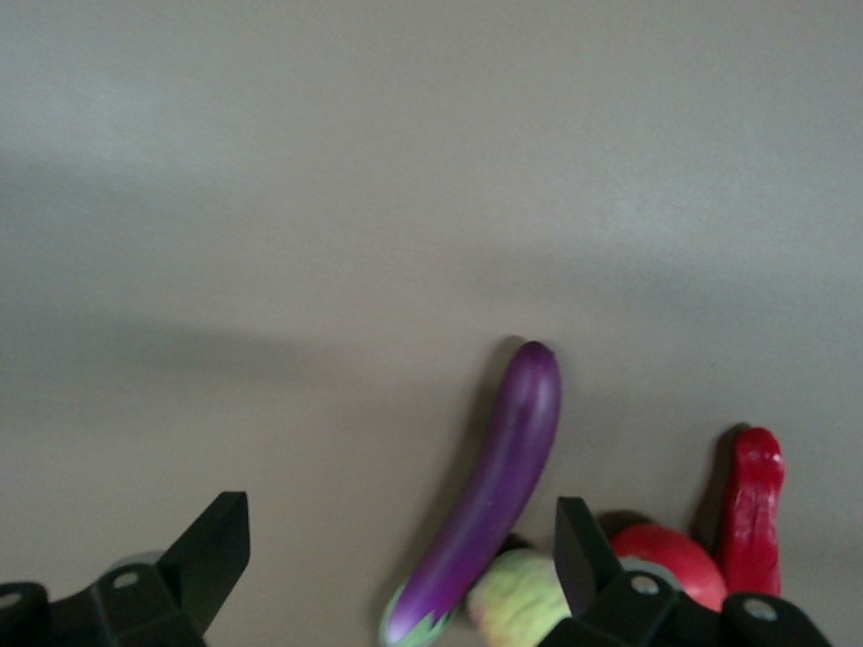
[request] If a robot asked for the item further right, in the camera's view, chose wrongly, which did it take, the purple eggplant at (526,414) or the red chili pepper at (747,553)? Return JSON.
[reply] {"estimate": "the purple eggplant"}
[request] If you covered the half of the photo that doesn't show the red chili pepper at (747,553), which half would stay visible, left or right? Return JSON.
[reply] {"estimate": "right"}
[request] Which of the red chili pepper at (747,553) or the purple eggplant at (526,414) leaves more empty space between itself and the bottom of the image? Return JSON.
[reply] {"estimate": "the purple eggplant"}
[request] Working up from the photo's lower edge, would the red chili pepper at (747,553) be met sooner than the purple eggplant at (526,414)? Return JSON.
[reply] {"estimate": "yes"}
